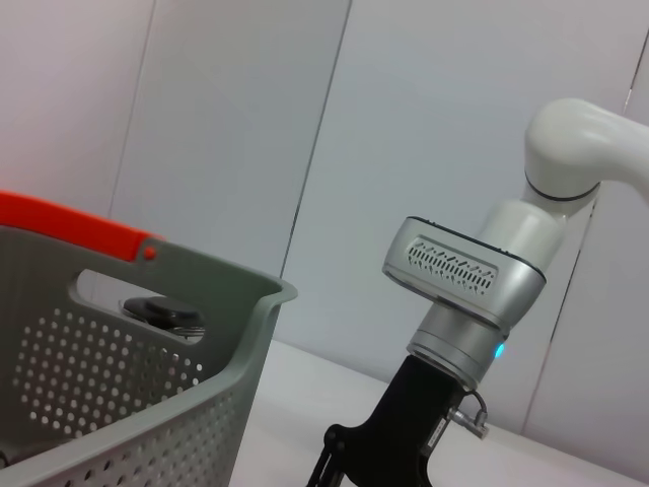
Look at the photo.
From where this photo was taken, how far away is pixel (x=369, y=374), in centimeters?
89.5 cm
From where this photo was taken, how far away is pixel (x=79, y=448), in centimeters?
20.8 cm
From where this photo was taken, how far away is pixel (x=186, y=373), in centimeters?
42.2 cm
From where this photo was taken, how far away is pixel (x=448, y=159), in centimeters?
84.3 cm
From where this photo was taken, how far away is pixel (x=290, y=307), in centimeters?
92.6 cm
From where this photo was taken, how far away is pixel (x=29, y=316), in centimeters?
45.3 cm
